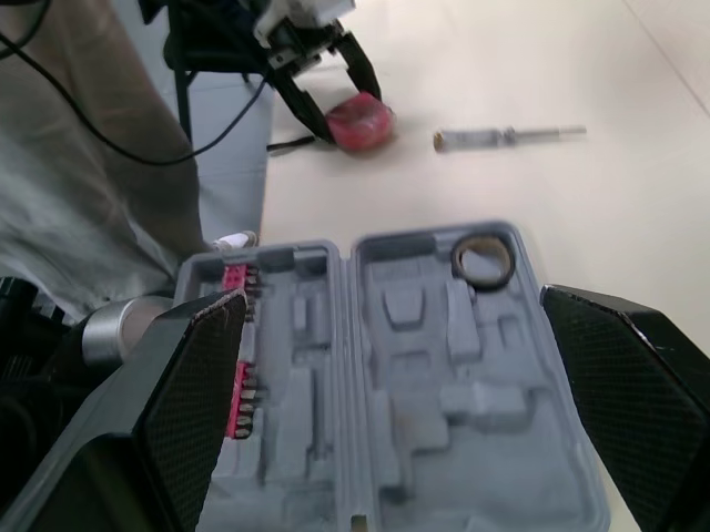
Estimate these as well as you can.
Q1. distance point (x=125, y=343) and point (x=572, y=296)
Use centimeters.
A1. 37.0

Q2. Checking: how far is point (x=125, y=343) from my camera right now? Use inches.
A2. 14.3

